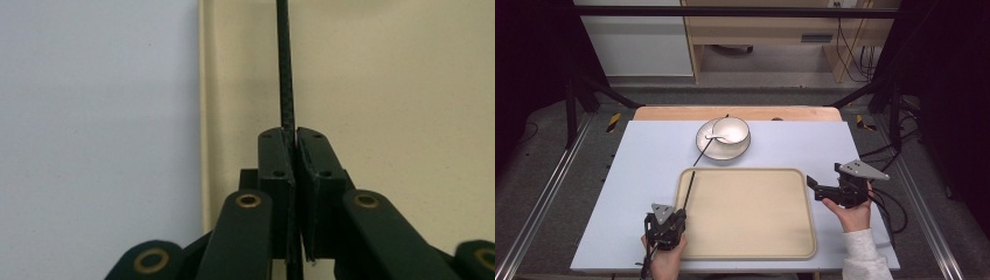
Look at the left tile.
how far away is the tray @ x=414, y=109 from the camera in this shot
5.9 in
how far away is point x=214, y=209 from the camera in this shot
4.6 in
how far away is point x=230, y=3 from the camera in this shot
7.3 in
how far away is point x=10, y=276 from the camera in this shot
4.0 in
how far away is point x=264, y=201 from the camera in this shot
2.8 in
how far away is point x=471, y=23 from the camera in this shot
7.7 in
